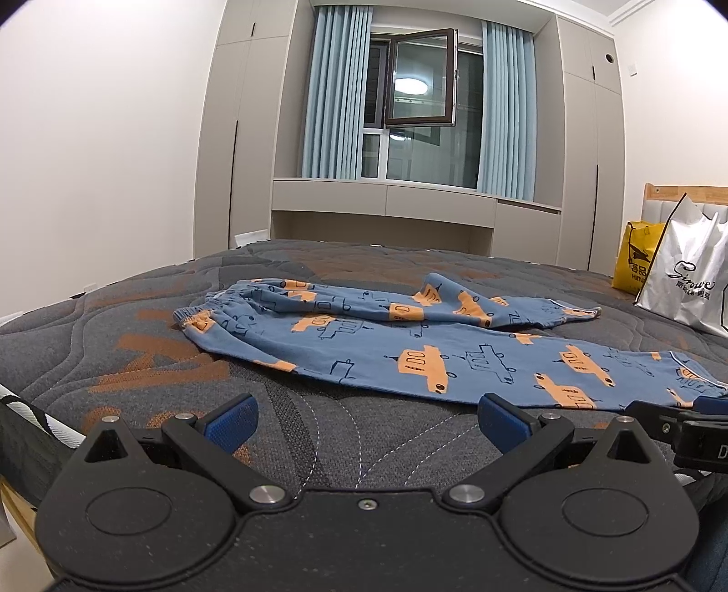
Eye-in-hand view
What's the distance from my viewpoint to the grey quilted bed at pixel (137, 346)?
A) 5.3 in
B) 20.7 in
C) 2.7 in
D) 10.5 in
D

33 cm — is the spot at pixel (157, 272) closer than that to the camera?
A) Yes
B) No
B

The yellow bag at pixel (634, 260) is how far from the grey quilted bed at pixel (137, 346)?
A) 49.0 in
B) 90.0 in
A

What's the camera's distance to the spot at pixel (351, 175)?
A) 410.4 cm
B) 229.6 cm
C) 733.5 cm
B

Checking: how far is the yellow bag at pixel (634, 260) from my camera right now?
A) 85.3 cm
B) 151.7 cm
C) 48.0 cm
A

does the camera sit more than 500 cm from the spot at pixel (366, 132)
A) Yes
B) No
B

